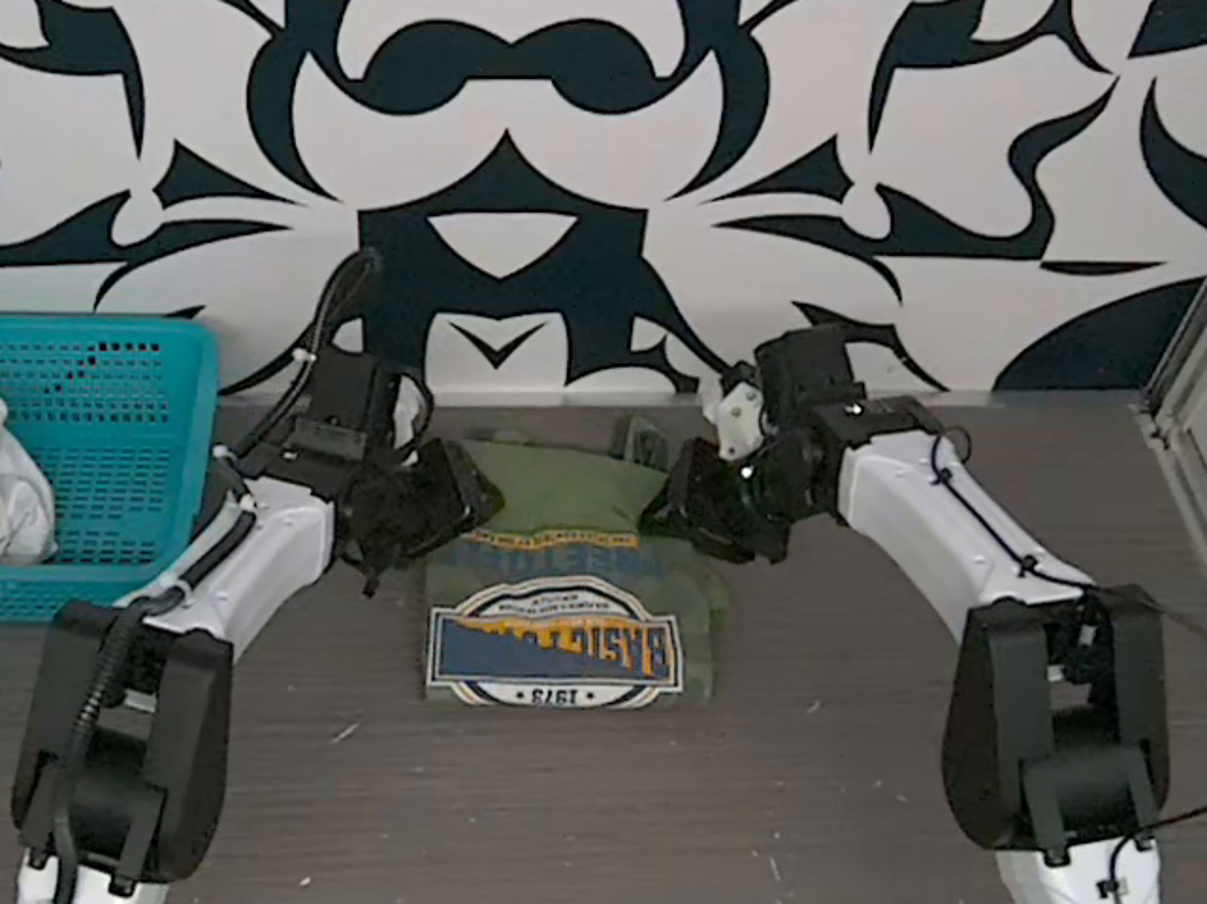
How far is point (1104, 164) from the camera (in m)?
1.108
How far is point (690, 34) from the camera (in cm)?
103.1
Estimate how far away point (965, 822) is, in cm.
74.2
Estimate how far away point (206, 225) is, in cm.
115.2
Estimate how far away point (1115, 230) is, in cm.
115.4
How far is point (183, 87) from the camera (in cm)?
105.4
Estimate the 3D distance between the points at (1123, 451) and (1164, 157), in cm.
25.9
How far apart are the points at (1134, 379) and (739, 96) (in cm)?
49.1
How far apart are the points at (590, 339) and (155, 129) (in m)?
0.401
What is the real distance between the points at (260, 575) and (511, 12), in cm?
47.5
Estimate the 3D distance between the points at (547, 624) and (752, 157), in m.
0.399
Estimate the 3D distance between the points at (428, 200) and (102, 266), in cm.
26.9
